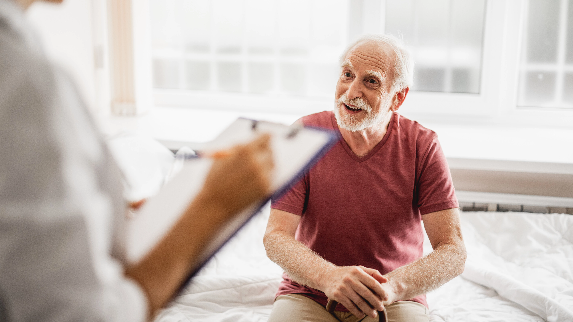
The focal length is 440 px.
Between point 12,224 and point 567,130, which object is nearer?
point 12,224

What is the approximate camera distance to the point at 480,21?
2.36 meters

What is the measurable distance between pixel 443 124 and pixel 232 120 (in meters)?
1.18

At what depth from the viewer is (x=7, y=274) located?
0.33m

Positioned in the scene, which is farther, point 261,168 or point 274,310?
point 274,310

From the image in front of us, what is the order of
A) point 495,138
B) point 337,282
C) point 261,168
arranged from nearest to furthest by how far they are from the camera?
point 261,168 < point 337,282 < point 495,138

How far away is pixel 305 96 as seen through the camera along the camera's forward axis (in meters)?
2.63

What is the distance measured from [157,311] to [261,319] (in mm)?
990

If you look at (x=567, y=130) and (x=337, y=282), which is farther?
(x=567, y=130)

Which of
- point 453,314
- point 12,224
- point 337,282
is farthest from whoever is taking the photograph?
point 453,314

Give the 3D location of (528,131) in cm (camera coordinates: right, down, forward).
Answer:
(128, -16, 232)

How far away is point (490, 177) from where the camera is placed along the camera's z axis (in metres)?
2.04

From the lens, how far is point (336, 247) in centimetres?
133

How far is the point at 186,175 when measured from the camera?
527 mm

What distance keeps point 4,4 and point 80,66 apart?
2.17 metres

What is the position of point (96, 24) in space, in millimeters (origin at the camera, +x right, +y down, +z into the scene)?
(-1041, -748, 2404)

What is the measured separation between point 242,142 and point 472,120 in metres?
2.22

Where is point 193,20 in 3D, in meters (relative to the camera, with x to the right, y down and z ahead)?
(-0.55, -0.84, 2.62)

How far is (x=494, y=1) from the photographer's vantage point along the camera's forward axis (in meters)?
2.26

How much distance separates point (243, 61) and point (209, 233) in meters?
2.27

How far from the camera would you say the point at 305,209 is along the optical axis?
1.39m

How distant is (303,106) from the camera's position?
2578mm

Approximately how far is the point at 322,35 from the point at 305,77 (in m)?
0.26
